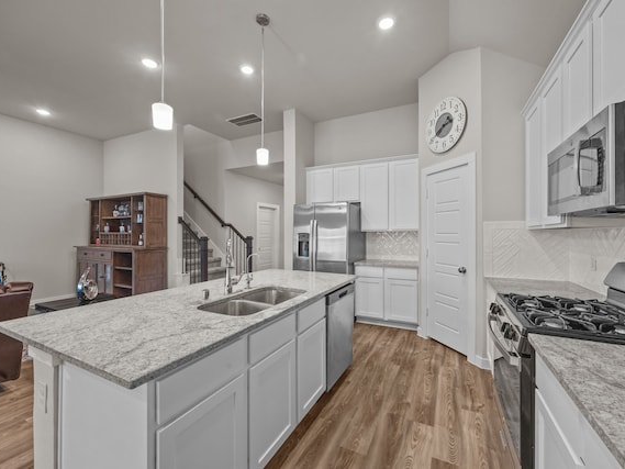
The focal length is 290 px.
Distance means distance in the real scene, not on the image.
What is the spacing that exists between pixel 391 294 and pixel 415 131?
2517 millimetres

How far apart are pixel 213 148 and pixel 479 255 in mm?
5705

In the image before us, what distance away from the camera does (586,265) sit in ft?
7.43

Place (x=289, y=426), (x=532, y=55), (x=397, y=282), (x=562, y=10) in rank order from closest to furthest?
(x=289, y=426), (x=562, y=10), (x=532, y=55), (x=397, y=282)

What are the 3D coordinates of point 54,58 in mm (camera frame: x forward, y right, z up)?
(3358, -2963, 2020)

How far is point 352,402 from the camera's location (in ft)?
7.44

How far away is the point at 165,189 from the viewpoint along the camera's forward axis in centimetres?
539

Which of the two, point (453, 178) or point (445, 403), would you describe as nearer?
point (445, 403)

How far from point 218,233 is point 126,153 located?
2423 mm

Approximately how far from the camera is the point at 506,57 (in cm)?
283

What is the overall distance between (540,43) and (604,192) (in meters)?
2.16

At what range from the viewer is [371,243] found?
4.62 meters

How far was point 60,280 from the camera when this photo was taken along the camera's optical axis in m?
5.66

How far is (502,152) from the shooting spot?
283 centimetres

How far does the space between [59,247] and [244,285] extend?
17.9 feet

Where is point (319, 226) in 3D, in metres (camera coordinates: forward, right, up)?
(4.24, 0.11, 0.11)

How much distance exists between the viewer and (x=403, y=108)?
447 centimetres

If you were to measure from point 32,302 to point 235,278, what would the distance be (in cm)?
535

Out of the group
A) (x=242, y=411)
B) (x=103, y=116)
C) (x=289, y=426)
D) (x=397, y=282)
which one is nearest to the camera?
(x=242, y=411)

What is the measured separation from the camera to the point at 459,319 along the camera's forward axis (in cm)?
306

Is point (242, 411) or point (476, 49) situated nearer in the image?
point (242, 411)

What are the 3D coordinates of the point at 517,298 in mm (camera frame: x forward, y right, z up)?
(1848, 1346, -418)

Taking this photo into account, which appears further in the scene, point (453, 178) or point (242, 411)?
point (453, 178)
